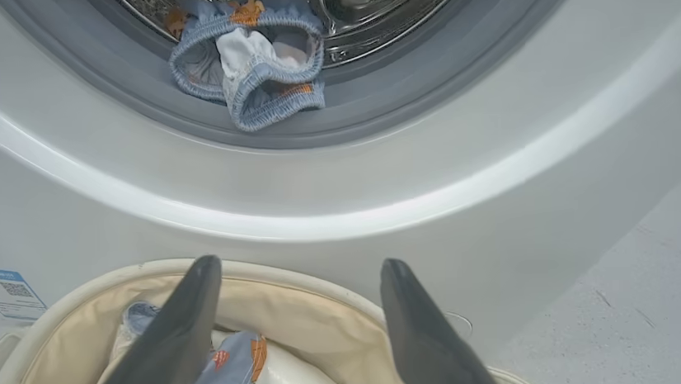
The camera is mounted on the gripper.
<question>how far away is point <26, 228> from the camera in this shot
(a) 19.1 cm
(b) 32.1 cm</question>
<answer>(b) 32.1 cm</answer>
<question>What depth does the camera see point <177, 81> at?
(a) 16.4 cm
(b) 27.5 cm
(c) 5.8 cm
(d) 9.7 cm</question>
<answer>(b) 27.5 cm</answer>
<question>which one closer to camera, point <461, 77> or point <478, 281>?
(a) point <478, 281>
(b) point <461, 77></question>
<answer>(b) point <461, 77></answer>
<question>Tell me how far into the scene point <169, 191> sits, measured from the camera.
(a) 49.9 cm
(b) 20.3 cm
(c) 31.8 cm
(d) 78.1 cm</question>
<answer>(c) 31.8 cm</answer>
<question>What's the camera's distance to point <79, 210>?
(a) 30.5 cm
(b) 14.8 cm</question>
<answer>(a) 30.5 cm</answer>
<question>From where this photo was taken, how far away is point <650, 320>?
(a) 65.1 cm
(b) 210.8 cm
(c) 117.1 cm
(d) 36.2 cm</question>
<answer>(a) 65.1 cm</answer>
